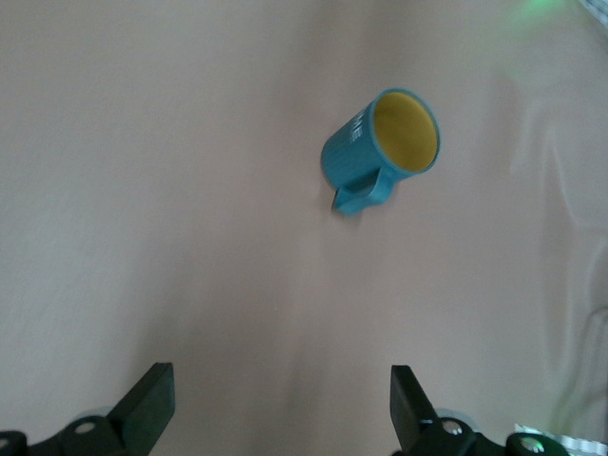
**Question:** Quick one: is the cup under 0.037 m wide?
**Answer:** nope

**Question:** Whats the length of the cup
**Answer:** Maybe 0.120 m.

